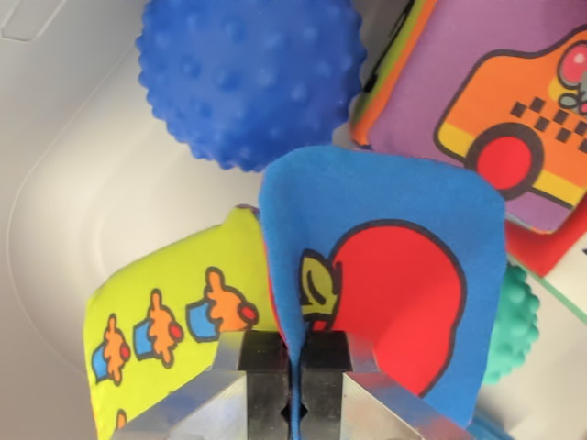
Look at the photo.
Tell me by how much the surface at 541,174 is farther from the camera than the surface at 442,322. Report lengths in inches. 1 inch.
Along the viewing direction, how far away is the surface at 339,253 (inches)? 5 inches.
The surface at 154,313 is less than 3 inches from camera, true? No.
